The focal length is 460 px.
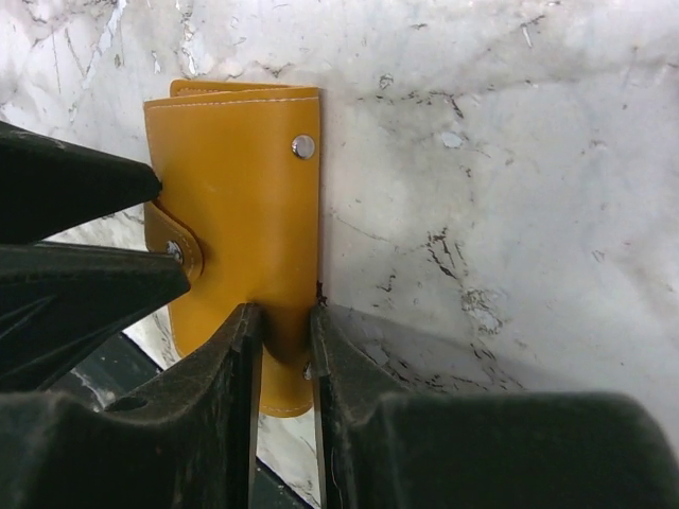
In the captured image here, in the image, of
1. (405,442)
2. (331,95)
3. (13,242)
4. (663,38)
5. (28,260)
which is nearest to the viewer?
(405,442)

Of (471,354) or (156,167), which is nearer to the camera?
(471,354)

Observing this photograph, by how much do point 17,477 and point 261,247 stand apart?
11.3 centimetres

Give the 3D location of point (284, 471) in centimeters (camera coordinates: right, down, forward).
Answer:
(-2.3, 9.0, 18.9)

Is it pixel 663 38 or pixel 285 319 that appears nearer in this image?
pixel 663 38

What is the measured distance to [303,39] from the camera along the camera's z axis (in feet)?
0.429

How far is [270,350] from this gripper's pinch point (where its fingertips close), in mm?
15

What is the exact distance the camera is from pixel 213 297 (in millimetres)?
161

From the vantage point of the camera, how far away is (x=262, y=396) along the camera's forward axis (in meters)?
0.160

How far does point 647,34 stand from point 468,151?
0.124 feet

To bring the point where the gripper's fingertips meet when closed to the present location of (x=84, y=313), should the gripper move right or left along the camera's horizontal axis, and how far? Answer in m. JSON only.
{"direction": "left", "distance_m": 0.055}

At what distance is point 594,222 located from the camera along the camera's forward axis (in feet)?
0.323

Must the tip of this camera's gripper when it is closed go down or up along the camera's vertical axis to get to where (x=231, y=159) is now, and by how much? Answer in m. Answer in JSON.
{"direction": "up", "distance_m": 0.048}

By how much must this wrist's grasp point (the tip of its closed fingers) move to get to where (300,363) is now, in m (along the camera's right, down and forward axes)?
(0.004, 0.017, 0.006)

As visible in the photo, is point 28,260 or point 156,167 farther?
point 156,167

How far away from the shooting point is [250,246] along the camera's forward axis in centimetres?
14.3

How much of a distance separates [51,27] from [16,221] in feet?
0.438

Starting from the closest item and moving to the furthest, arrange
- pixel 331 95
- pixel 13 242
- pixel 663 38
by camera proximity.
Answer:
pixel 663 38 < pixel 331 95 < pixel 13 242

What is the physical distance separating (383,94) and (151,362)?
19.7 cm

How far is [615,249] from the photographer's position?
0.319ft

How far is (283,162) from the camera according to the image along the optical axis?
12.9cm

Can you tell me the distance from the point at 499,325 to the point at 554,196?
1.33 inches

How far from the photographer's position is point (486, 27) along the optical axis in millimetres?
101

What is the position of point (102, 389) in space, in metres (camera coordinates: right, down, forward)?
(-0.160, 0.091, 0.295)

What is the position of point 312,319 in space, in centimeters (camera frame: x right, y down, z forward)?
(-0.8, 1.9, 13.1)

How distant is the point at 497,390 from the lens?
12.1 cm

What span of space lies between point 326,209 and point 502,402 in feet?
0.362
